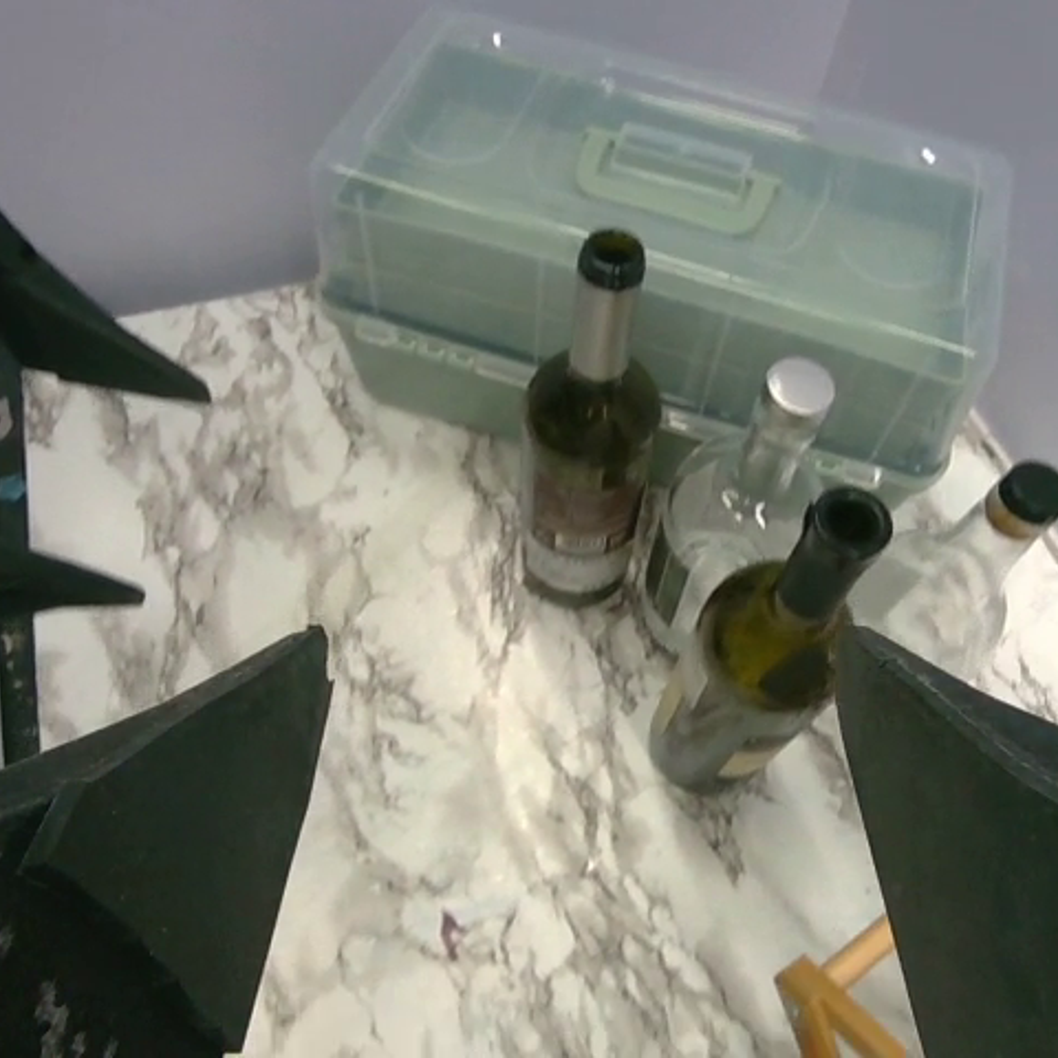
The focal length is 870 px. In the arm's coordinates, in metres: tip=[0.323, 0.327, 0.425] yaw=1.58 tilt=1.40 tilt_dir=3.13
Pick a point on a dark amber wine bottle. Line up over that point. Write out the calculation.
Dark amber wine bottle: pixel (594, 402)
Going straight down, the gripper lands at: (521, 927)
Error right in the image ~ 0.021 m
Error up in the image ~ 0.213 m
Image right, in the arm's axes = (cos(yaw), sin(yaw)) = (cos(1.58), sin(1.58)) = (-0.009, 1.000)
Image up, in the arm's axes = (-sin(yaw), cos(yaw)) = (-1.000, -0.009)
Move = error right * image right + error up * image up = 0.021 * (-0.009, 1.000) + 0.213 * (-1.000, -0.009) = (-0.213, 0.019) m
Goal = tip + move = (0.323, 0.327) + (-0.213, 0.019) = (0.110, 0.346) m
Distance to move = sqrt((-0.213)**2 + 0.019**2) = 0.214 m
Lined up already (within 0.02 m)? 0.214 >= 0.02, so no
